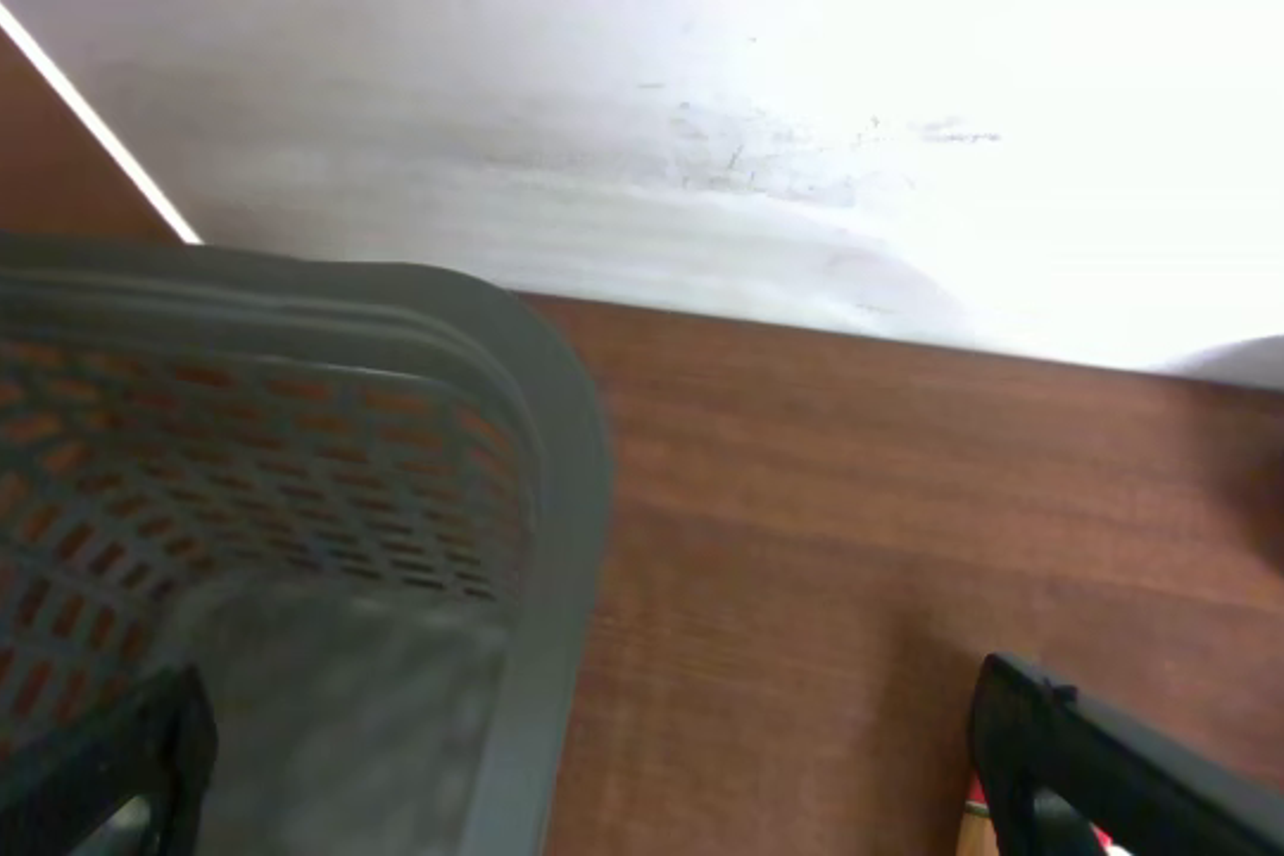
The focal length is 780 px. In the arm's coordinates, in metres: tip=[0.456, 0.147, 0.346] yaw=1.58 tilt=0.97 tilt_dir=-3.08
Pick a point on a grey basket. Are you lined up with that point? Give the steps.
Grey basket: pixel (227, 460)
Where the gripper would land if lowered vertically: (647, 824)
Gap right in the image: about -0.170 m
Gap up in the image: about 0.131 m
Image right, in the arm's axes = (cos(yaw), sin(yaw)) = (cos(1.58), sin(1.58)) = (-0.009, 1.000)
Image up, in the arm's axes = (-sin(yaw), cos(yaw)) = (-1.000, -0.009)
Move = gap right * image right + gap up * image up = -0.170 * (-0.009, 1.000) + 0.131 * (-1.000, -0.009) = (-0.129, -0.171) m
New position = tip + move = (0.456, 0.147) + (-0.129, -0.171) = (0.327, -0.024) m
Length of the move = sqrt((-0.129)^2 + (-0.171)^2) = 0.214 m
Lined up (within 0.02 m)? 0.214 >= 0.02, so no
